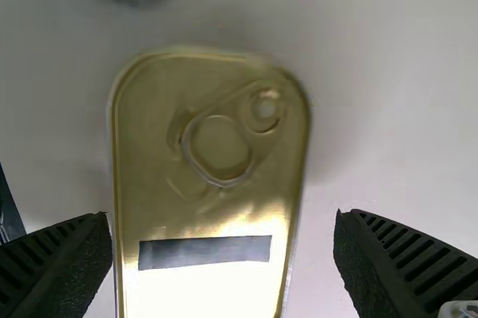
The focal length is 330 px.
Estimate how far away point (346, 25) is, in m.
0.14
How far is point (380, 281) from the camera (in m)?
0.08
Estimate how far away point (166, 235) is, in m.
0.13
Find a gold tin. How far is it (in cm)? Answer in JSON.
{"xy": [208, 200], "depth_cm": 12.9}
